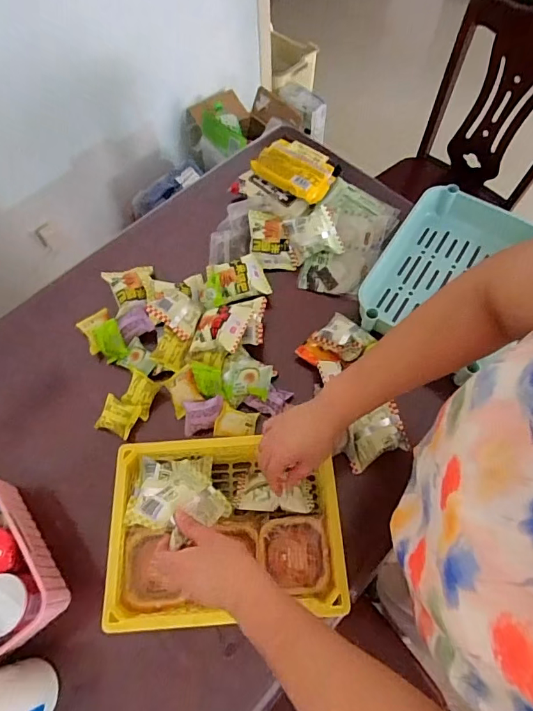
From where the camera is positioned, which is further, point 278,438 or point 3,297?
point 3,297

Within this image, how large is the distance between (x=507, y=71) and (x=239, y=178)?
721 mm

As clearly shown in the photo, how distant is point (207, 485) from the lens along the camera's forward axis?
22.91 inches

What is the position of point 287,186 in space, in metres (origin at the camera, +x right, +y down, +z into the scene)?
(0.041, -0.336, 0.853)

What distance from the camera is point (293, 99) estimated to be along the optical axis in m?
1.64

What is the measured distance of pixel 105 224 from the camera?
1.45m

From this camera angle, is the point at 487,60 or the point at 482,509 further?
the point at 487,60

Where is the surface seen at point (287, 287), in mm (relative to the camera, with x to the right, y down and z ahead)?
(40, -134, 840)

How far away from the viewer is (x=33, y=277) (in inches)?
55.89

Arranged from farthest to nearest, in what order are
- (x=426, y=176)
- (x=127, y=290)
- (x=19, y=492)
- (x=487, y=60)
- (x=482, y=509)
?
(x=426, y=176)
(x=487, y=60)
(x=127, y=290)
(x=19, y=492)
(x=482, y=509)

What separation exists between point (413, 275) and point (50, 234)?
3.712 feet

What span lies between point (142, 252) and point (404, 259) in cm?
52.9

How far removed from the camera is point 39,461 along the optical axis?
0.78m

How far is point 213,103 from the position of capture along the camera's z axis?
1402 millimetres

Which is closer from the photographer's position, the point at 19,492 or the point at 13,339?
the point at 19,492

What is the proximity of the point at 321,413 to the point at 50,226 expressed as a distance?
121.5cm

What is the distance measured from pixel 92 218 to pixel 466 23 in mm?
1169

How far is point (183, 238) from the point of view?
928mm

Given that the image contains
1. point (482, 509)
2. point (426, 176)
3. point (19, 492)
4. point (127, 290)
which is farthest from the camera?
point (426, 176)

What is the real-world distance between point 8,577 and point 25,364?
0.39 meters

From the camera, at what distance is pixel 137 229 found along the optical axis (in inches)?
35.78

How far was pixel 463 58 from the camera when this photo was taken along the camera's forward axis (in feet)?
3.54

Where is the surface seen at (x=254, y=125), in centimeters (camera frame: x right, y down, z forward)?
(-4.0, -79.3, 147.0)
